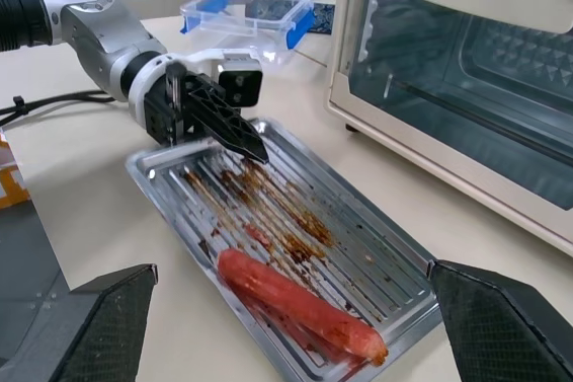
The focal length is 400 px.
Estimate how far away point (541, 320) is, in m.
0.066
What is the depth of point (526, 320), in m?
0.067
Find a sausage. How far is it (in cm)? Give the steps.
Pixel: (249, 278)
Endpoints: (218, 261), (387, 352)
Apparent span = √((387 − 218)² + (352 − 261)²) = 192 px
Real span ≈ 11.4 cm
Depth = focal length × real span ÷ apparent span = 400 × 11.4 ÷ 192 = 23.8 cm
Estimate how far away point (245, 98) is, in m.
0.358
